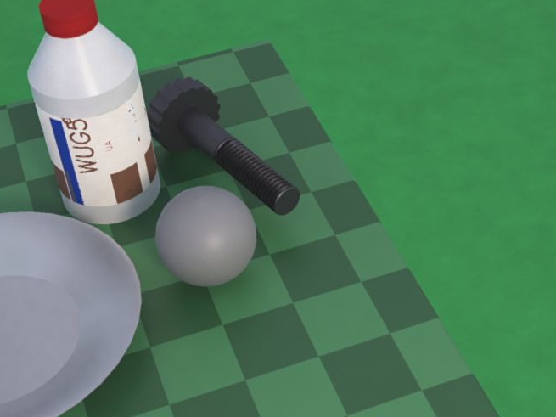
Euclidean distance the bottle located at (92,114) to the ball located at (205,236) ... 9.7 centimetres
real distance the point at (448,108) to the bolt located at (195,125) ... 147.4 centimetres
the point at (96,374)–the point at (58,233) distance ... 11.3 centimetres
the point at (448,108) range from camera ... 208.7 centimetres
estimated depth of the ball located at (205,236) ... 57.5 centimetres
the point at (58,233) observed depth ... 63.1 centimetres
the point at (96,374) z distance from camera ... 55.0 centimetres
